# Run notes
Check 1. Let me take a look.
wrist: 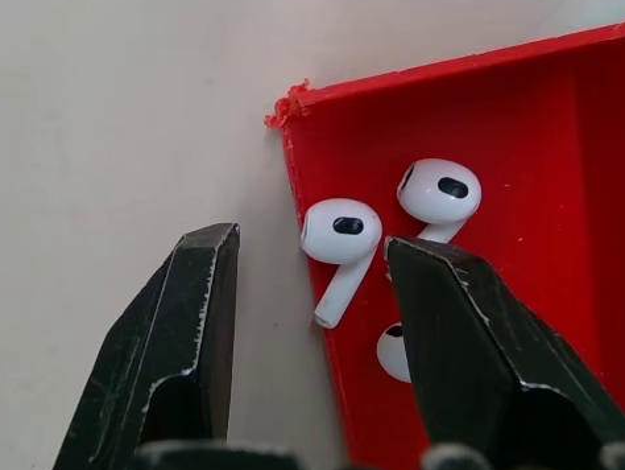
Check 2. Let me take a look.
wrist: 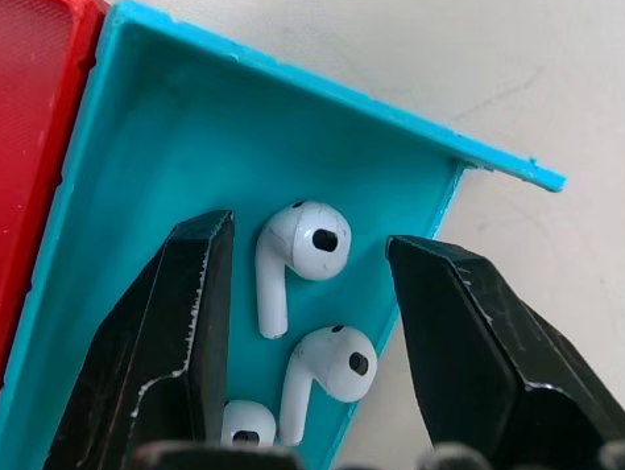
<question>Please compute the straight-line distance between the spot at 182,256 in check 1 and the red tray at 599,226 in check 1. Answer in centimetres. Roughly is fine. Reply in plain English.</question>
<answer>The real-world distance between the spot at 182,256 in check 1 and the red tray at 599,226 in check 1 is approximately 9 centimeters.</answer>
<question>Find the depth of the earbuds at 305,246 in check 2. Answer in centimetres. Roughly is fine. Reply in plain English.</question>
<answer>Along the camera's viewing axis, the earbuds at 305,246 in check 2 is 10 centimeters out.</answer>
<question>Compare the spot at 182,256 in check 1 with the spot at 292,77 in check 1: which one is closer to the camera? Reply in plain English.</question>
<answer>Checking the spot at 182,256 in check 1 against the spot at 292,77 in check 1, the one with less depth is the spot at 182,256 in check 1.</answer>
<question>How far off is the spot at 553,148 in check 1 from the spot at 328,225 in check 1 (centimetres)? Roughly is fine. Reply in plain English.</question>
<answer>The spot at 328,225 in check 1 and the spot at 553,148 in check 1 are 6 centimeters apart.</answer>
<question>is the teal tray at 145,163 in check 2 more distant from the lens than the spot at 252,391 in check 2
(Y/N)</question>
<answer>N</answer>
